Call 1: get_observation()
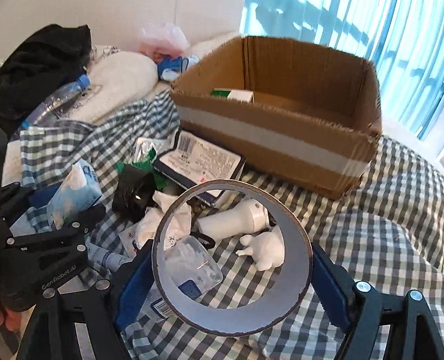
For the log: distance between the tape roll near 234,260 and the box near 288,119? roughly 16.7 centimeters
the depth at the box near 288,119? roughly 19.7 centimeters
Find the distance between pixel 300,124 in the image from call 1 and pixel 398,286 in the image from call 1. roughly 21.4 centimeters
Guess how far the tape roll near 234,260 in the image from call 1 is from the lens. roughly 22.8 centimeters
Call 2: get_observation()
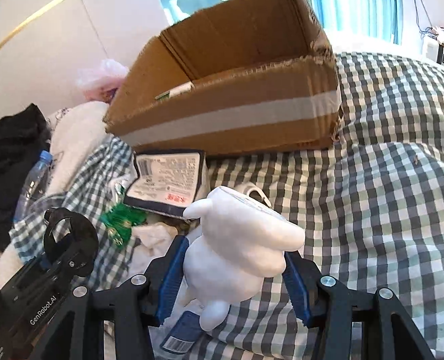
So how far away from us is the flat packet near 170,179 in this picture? roughly 23.3 centimeters
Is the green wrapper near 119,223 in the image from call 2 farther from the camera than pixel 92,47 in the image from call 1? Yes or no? no
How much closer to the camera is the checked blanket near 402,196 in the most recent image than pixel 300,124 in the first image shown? 6.4 centimeters
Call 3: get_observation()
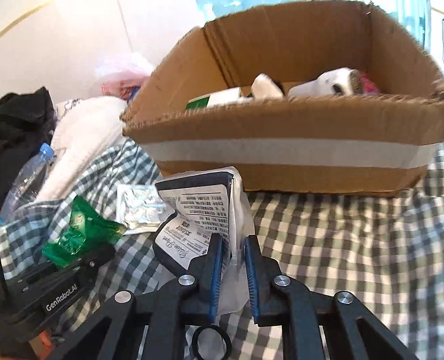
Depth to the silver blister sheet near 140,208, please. roughly 23.8 centimeters
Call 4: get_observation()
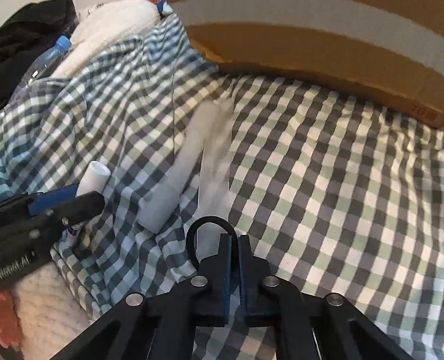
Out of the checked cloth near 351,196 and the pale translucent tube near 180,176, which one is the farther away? the pale translucent tube
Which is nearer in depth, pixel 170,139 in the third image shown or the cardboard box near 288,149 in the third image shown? the cardboard box near 288,149 in the third image shown
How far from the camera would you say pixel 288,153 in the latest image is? roughly 14.4 centimeters
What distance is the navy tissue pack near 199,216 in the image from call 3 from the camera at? roughly 13.7 centimeters
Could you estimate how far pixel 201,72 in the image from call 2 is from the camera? roughly 38.3 centimeters
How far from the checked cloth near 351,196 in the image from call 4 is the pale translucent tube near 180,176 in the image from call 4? roughly 12.2 centimeters
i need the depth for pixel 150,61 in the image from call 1 roughly 51.2 centimeters
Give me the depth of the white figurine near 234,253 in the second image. roughly 9.3 centimeters
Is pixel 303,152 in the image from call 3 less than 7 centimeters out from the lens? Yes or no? no
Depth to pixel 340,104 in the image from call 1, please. roughly 33.7 centimeters
